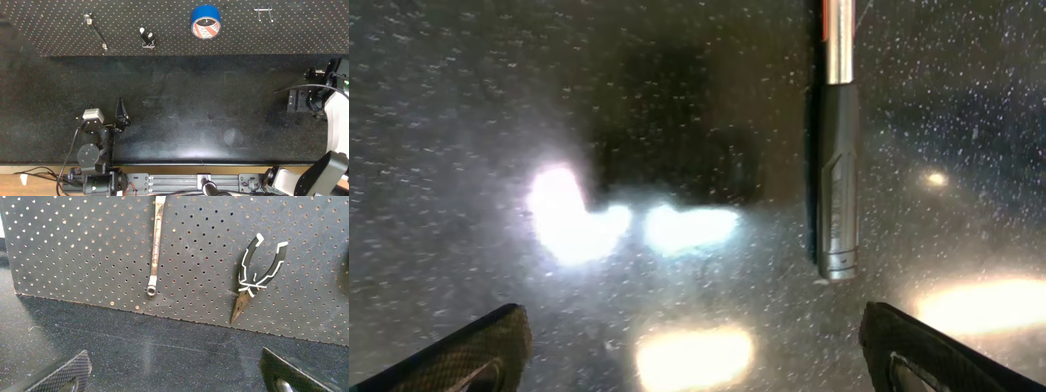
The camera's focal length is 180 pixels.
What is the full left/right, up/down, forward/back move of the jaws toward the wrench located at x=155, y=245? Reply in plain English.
The end effector reaches the wrench located at x=155, y=245 with its fingertips after moving 4.2 centimetres left, 1.3 centimetres up and 24.2 centimetres forward.
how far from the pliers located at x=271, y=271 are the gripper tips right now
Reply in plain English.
Straight-line range from the fingertips to the pliers located at x=271, y=271: 24.7 centimetres.
